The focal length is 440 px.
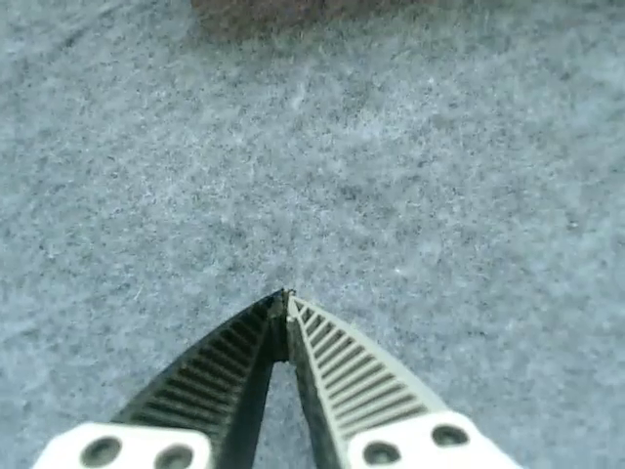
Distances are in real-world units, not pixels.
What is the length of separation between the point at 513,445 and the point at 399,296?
0.171ft

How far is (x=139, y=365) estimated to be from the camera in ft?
0.468

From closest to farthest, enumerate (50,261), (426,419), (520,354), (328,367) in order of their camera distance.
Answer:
1. (426,419)
2. (328,367)
3. (520,354)
4. (50,261)

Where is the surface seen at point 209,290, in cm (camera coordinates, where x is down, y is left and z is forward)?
(1.8, 3.4, 14.3)

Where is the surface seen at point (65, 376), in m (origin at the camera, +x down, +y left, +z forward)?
(0.046, 0.081, 0.145)

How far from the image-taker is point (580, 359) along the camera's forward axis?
5.01 inches

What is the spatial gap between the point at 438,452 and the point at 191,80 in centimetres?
13.6

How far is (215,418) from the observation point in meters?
0.083

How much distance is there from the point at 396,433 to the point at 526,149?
0.101 m

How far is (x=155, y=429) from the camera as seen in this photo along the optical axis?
76 mm

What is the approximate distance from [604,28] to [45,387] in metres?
0.215

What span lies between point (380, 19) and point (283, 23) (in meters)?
0.033

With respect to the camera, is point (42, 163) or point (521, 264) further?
point (42, 163)

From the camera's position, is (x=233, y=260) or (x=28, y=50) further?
(x=28, y=50)

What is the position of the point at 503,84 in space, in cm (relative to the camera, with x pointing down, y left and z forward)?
(-4.8, -6.1, 14.1)

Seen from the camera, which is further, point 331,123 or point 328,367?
point 331,123

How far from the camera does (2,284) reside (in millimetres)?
152

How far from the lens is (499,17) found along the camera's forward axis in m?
0.143

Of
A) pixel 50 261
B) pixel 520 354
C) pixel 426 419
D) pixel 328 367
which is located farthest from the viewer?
pixel 50 261

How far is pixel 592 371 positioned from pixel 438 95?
94 millimetres

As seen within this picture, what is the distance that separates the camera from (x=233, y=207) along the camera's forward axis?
0.478 feet

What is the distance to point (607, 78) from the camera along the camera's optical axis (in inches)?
5.38

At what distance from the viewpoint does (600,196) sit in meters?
0.133
